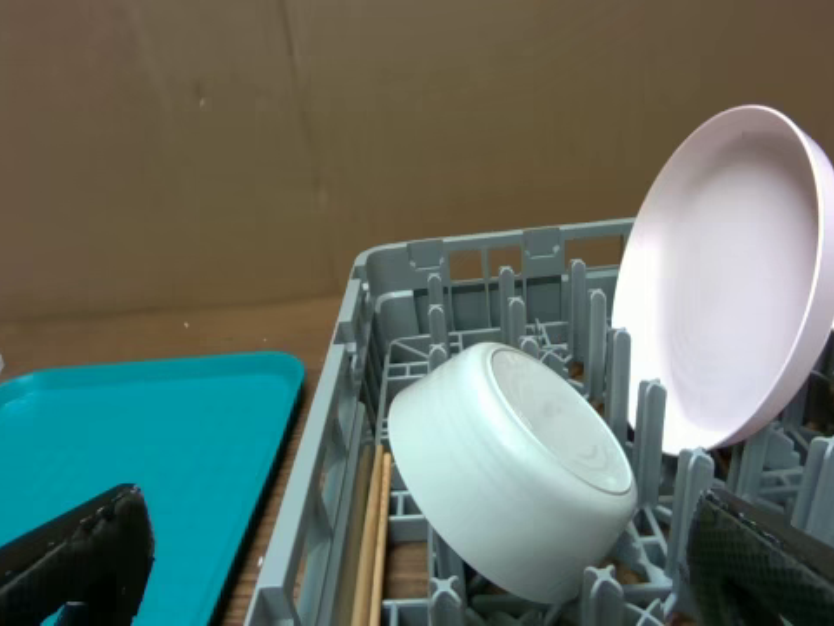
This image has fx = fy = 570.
- how far left-right is the chopsticks relative to the hand
Answer in cm.
= left by 2.4
- lateral delta fingertips to the bowl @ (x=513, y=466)
Answer in cm.
= right by 3.5
- Find: distance between gripper tips and the plate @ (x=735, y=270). Answer in cm. Just the number.
= 27.4
- vertical gripper-frame offset to the chopsticks? Answer in cm.
= down by 15.8
- how far do the fingers have to go forward to get to the chopsticks
Answer in cm. Just the number.
= 14.5
- Tell me whether the jaws would still fall short of the bowl once pushed 4 centimeters along their axis.
= yes
